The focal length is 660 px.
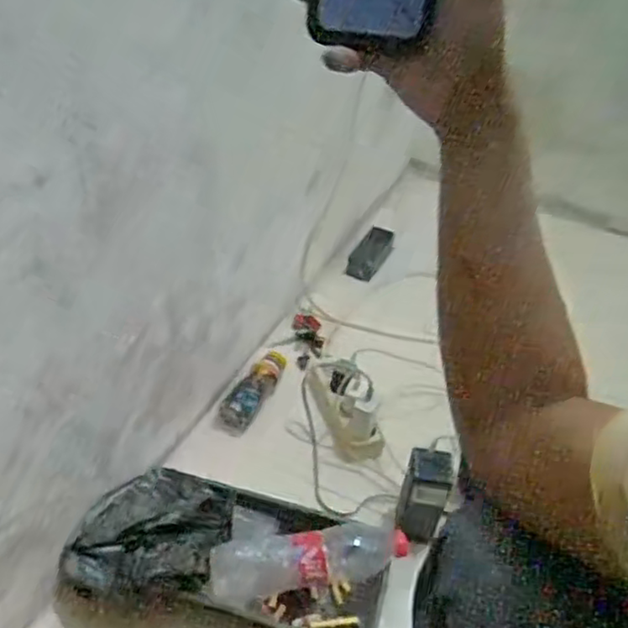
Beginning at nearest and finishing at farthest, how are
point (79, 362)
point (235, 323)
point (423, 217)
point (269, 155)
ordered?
1. point (79, 362)
2. point (235, 323)
3. point (269, 155)
4. point (423, 217)

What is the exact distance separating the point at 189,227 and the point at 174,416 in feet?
1.603

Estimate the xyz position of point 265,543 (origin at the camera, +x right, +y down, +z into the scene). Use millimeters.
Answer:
(-57, 270, 775)

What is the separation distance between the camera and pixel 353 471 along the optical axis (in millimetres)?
977

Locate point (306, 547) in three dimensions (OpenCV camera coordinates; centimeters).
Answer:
(-0.8, 27.3, 76.7)

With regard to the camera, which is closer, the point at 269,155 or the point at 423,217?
the point at 269,155

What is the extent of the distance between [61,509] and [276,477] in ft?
1.032

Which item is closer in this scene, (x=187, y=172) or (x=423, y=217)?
(x=187, y=172)

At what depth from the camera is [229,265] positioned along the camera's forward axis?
137.4 centimetres

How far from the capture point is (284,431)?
1.027 metres

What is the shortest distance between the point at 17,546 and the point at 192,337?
32.6cm

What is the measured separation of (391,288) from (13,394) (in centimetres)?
87.4

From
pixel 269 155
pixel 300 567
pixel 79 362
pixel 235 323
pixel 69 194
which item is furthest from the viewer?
pixel 269 155

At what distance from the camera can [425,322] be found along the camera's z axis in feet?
4.486

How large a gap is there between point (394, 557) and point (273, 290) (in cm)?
78.3

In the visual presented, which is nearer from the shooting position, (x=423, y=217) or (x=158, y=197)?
(x=158, y=197)

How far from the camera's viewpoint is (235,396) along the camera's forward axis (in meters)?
0.998

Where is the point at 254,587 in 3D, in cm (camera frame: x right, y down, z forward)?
(-6.7, 31.1, 74.9)

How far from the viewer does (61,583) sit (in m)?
0.735

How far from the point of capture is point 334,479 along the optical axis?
98.0cm

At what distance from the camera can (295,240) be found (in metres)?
1.378

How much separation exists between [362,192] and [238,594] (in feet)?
2.767

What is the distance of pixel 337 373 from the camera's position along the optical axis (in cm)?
103.8
